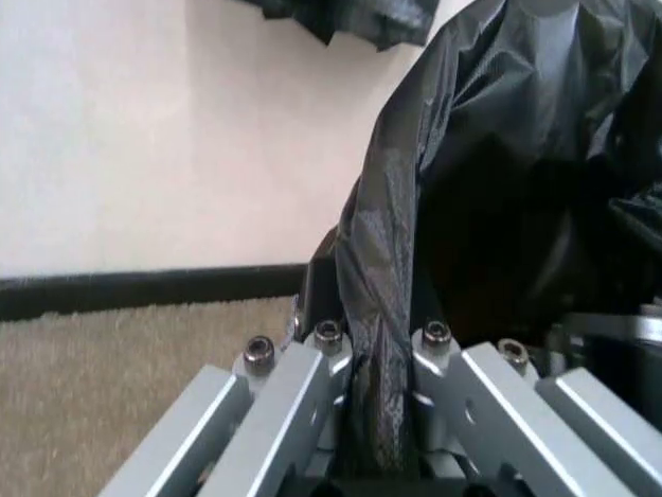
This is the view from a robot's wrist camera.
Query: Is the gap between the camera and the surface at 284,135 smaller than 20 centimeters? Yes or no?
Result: No.
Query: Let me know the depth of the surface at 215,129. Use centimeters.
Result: 42.0
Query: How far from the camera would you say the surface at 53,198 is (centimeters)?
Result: 39.1
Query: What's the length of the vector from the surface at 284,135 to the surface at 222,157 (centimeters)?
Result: 8.3
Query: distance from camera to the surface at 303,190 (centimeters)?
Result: 51.2
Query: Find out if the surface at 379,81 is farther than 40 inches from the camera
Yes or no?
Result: No.
